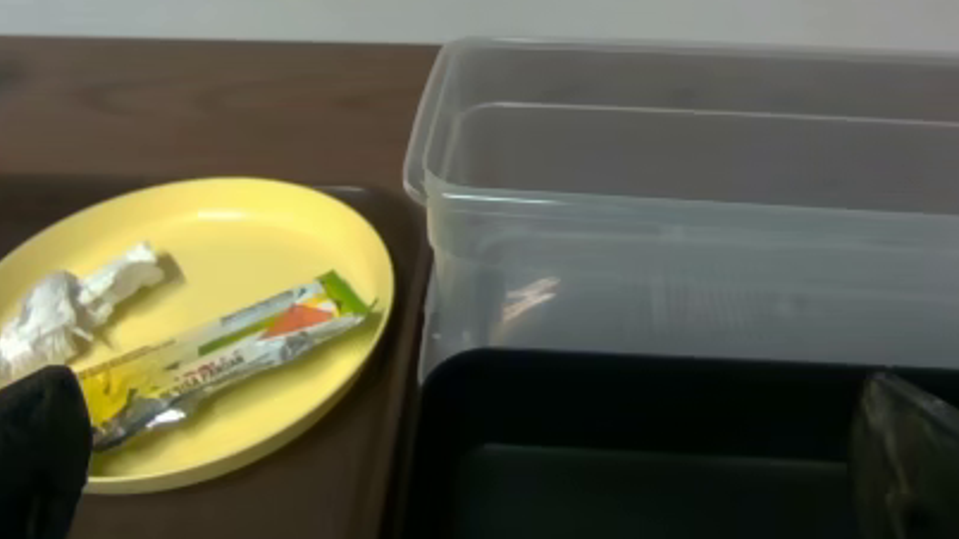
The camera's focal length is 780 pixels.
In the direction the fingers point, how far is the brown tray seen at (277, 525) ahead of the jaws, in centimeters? 11.6
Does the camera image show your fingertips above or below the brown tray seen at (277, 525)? above
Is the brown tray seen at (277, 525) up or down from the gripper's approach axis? down
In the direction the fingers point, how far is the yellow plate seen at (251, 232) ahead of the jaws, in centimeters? 27.2
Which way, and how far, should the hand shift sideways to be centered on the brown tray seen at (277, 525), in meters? 0.063 left
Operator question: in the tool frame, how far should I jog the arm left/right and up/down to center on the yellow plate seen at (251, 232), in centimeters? 10.7 left, 12.9 down
